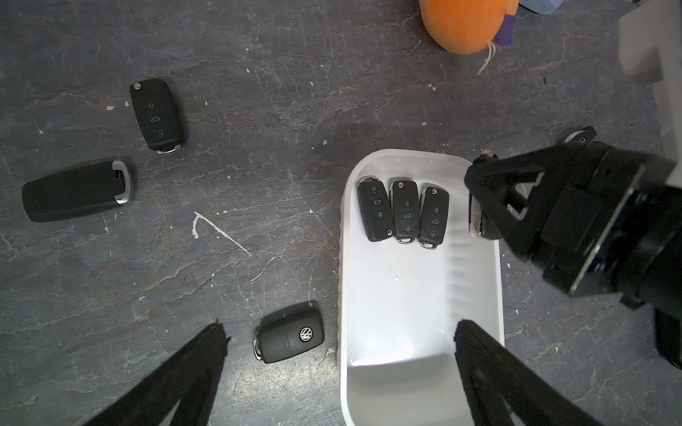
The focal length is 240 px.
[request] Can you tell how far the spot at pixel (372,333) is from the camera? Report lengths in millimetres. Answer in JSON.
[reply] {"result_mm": 265}
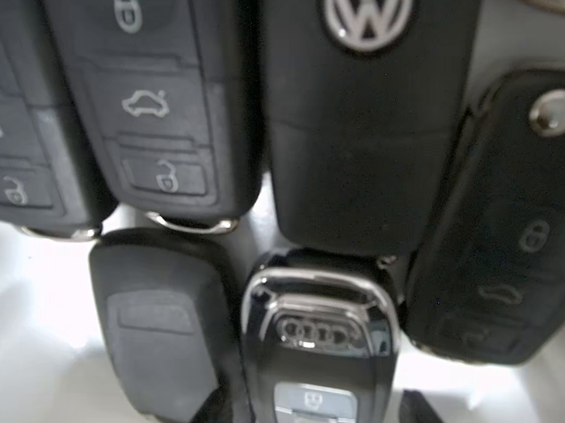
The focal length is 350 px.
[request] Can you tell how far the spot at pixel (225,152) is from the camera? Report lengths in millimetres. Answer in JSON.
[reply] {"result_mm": 64}
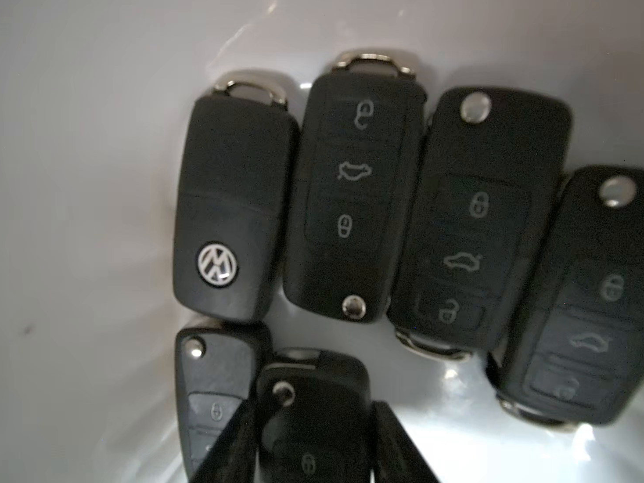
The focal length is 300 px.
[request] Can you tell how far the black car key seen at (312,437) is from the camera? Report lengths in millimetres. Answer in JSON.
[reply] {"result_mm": 83}
